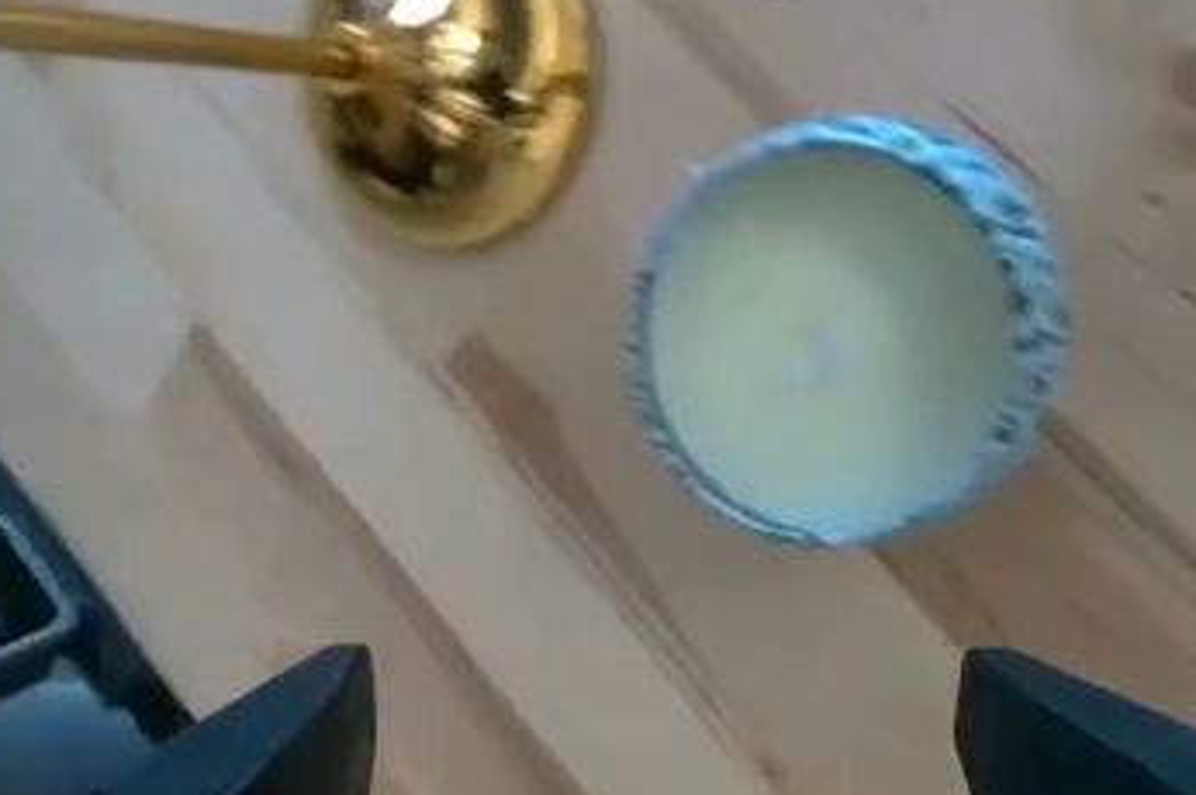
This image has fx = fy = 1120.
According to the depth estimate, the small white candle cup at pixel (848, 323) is 163 mm from the camera.
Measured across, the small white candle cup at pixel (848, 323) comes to 62 mm.
